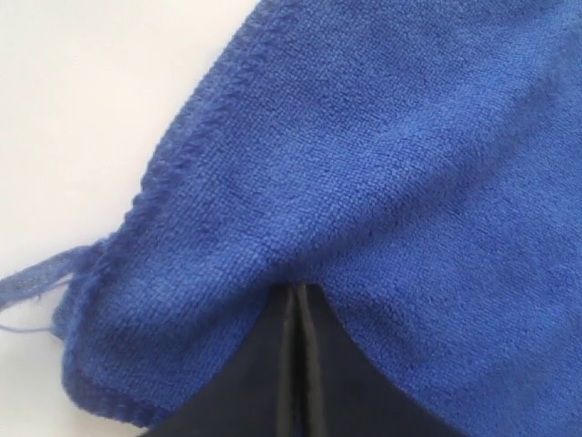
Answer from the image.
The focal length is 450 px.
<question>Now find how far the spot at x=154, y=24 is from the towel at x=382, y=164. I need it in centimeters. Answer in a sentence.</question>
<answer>The distance is about 7.7 centimetres.</answer>
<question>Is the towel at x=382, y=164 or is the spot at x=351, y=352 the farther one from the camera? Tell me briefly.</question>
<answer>the towel at x=382, y=164</answer>
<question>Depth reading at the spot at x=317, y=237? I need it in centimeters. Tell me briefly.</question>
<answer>11.3 centimetres from the camera.</answer>
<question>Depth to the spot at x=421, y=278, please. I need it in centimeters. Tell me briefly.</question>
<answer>Roughly 12.5 centimetres.</answer>
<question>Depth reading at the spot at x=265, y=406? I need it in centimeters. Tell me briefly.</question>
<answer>6.6 centimetres.</answer>
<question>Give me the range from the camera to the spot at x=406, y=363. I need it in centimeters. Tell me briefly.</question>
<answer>Estimated at 12.4 centimetres.</answer>
